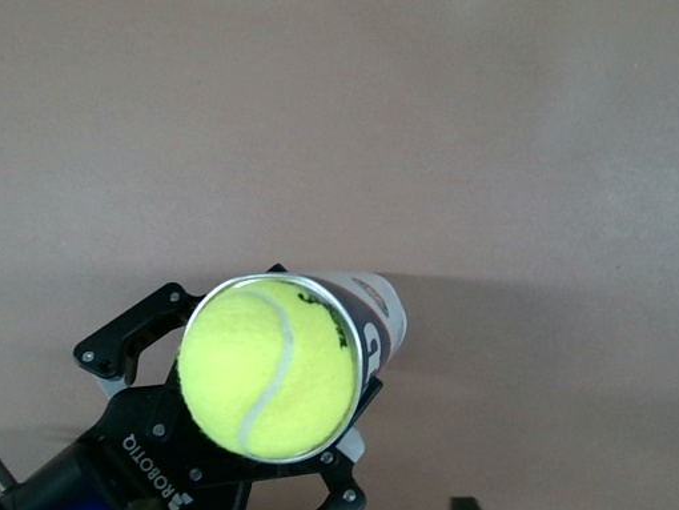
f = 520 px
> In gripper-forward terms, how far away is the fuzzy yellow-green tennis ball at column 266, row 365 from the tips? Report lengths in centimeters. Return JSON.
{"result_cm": 1.8}
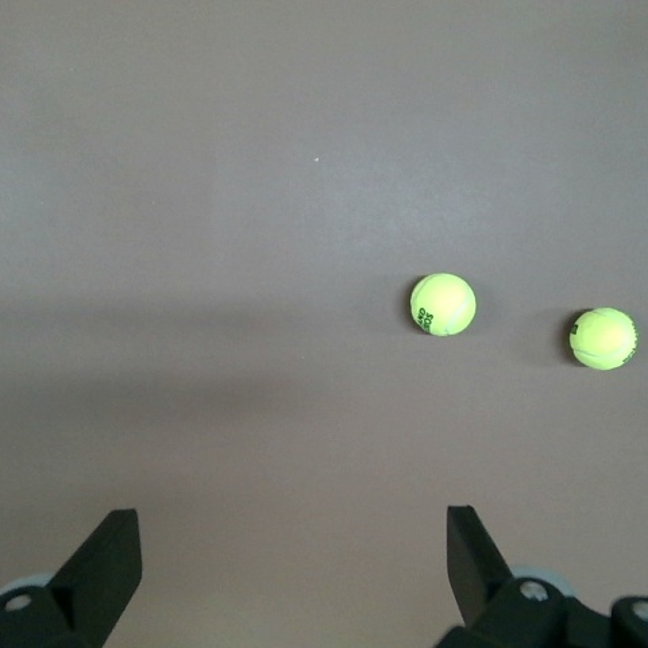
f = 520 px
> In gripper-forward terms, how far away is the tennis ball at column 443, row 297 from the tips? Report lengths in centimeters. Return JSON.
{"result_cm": 39.3}
